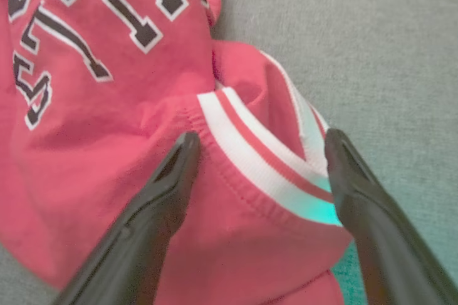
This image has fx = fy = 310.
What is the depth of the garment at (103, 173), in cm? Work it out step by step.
True size ≈ 12.9 cm
Endpoints: (13, 254), (247, 45)
Apparent size = √((247 - 13)² + (254 - 45)²) = 314 px
Distance = focal length × true size / apparent size = 310 × 12.9 / 314 = 12.7 cm
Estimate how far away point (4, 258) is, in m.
0.147
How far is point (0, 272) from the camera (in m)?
0.145
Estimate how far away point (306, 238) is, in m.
0.103
